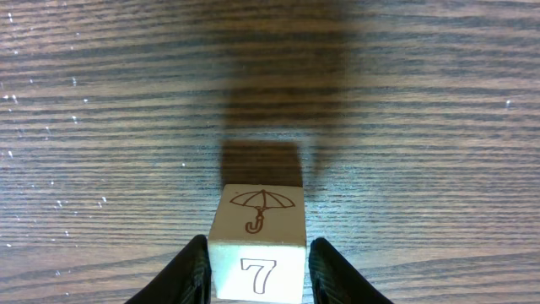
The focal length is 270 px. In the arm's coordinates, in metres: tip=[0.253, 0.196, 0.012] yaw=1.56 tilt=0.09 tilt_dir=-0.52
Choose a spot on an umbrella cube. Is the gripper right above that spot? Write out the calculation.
Umbrella cube: pixel (257, 231)
Spot straight below the gripper: (267, 251)
Offset right in the picture ≈ -0.003 m
Offset up in the picture ≈ 0.013 m
Picture right, in the arm's axes = (cos(yaw), sin(yaw)) = (cos(1.56), sin(1.56)) = (0.011, 1.000)
Picture up, in the arm's axes = (-sin(yaw), cos(yaw)) = (-1.000, 0.011)
Move = offset right × picture right + offset up × picture up = -0.003 × (0.011, 1.000) + 0.013 × (-1.000, 0.011) = (-0.013, -0.003) m
Goal = tip + move = (0.253, 0.196) + (-0.013, -0.003) = (0.240, 0.193) m
Distance to move = √((-0.013)² + (-0.003)²) = 0.013 m
Lined up (within 0.02 m)? 0.013 < 0.02, so yes
